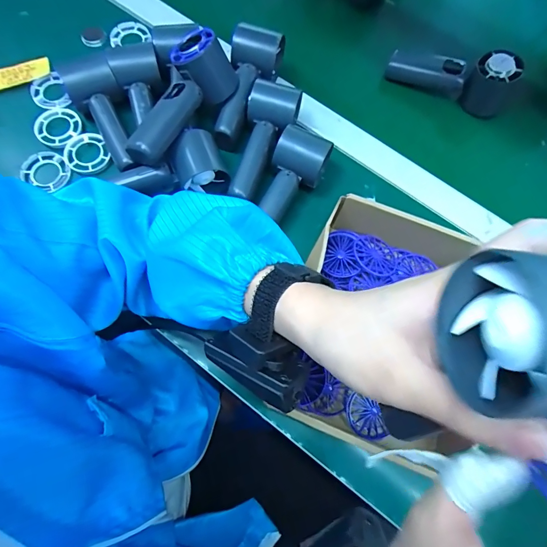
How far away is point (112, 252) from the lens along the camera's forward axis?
0.273 meters

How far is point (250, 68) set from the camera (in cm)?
40.9

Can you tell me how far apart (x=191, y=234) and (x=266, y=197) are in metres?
0.144

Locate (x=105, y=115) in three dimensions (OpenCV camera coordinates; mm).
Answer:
(-180, -170, 384)

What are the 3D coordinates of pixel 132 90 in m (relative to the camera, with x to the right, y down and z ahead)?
(-0.155, -0.201, 0.393)

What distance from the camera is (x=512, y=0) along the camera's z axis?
2.618ft

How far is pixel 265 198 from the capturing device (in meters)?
0.371

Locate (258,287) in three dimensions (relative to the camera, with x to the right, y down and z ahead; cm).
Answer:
(-1.0, 0.9, 22.4)

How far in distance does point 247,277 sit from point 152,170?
0.670 ft

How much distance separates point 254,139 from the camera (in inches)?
15.52

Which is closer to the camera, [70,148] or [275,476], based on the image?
[70,148]

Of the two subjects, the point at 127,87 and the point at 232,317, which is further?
the point at 127,87

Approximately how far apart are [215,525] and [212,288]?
0.348 metres

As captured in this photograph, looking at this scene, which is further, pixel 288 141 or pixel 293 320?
pixel 288 141

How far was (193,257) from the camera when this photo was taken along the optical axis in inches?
9.29

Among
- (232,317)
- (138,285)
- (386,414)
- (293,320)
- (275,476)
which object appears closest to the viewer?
(293,320)

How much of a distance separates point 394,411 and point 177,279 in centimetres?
23.8

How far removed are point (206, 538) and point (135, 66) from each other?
0.549 meters

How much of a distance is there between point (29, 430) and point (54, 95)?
1.279ft

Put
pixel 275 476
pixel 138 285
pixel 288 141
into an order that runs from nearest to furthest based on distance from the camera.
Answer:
pixel 138 285, pixel 288 141, pixel 275 476

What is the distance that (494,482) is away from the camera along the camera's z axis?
0.458 feet

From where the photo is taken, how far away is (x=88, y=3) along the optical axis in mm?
462

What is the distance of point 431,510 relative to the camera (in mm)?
150
